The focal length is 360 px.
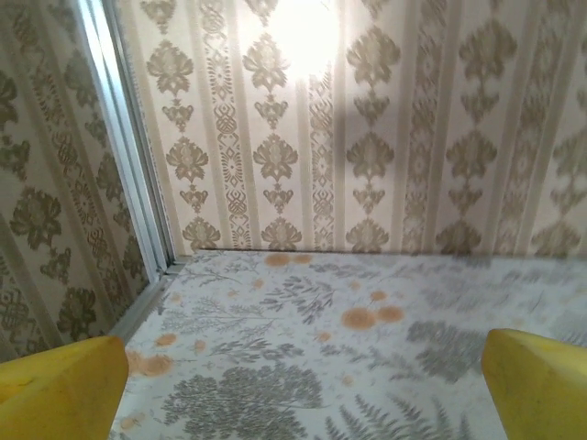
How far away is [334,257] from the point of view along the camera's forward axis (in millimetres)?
578

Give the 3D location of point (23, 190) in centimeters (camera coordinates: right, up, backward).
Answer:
(-29.7, 3.3, -38.4)

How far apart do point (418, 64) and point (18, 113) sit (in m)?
0.474

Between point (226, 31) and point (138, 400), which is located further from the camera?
point (226, 31)

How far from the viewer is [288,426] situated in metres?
0.324

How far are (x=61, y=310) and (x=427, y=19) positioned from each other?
1.906ft

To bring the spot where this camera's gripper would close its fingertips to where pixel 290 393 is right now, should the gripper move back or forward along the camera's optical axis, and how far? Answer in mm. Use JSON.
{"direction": "forward", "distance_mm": 262}

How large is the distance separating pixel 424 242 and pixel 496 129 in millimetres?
194

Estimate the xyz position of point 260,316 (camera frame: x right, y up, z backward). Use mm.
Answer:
(-46, -124, -461)

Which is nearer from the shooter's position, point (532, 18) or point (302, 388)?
point (302, 388)

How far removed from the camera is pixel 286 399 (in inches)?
13.79

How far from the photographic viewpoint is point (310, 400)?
0.348 meters

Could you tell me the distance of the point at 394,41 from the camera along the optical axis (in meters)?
0.458

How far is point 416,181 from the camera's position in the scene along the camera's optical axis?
53.1 centimetres

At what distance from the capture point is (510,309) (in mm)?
447

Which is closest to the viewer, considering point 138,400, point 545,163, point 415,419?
point 415,419

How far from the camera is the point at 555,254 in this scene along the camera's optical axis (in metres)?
0.549

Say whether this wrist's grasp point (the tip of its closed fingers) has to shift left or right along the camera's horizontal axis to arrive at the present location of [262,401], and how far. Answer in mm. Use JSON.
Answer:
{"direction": "left", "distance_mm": 35}

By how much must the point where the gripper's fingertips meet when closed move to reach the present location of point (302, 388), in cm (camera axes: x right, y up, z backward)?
(0.4, -13.5, -26.7)

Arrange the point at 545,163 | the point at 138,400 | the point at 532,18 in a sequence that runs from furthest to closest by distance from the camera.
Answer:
the point at 545,163 > the point at 532,18 > the point at 138,400

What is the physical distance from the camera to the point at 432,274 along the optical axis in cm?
52.2

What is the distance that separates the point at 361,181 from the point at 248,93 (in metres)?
0.211

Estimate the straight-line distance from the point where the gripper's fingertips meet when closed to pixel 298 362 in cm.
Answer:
32.0

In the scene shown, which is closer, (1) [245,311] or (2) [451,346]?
(2) [451,346]

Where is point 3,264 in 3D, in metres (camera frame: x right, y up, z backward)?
(-0.301, -0.045, -0.362)

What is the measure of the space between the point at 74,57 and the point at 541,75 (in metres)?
0.599

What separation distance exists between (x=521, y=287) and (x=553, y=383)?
1.608 feet
